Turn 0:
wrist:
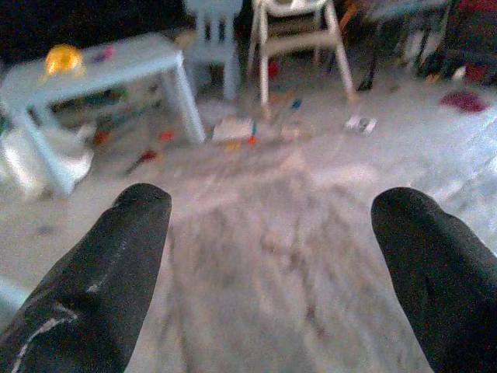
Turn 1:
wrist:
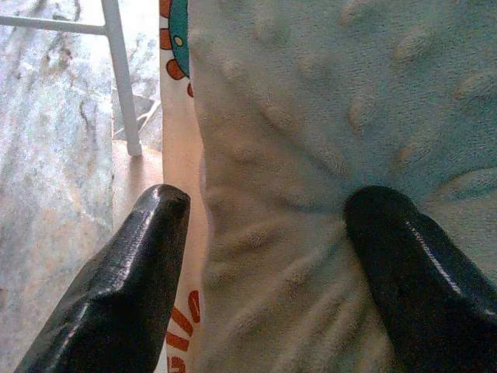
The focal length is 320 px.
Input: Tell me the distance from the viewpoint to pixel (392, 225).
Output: ~8.2 cm
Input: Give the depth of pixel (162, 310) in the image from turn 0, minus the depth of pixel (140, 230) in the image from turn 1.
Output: 85.5 cm
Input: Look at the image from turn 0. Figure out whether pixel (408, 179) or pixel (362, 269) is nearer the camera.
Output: pixel (362, 269)
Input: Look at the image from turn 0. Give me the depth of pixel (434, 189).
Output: ~121.0 cm
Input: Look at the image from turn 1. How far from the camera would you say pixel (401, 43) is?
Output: ~8.2 cm
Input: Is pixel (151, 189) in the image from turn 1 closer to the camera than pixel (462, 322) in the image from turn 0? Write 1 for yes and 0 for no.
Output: 0
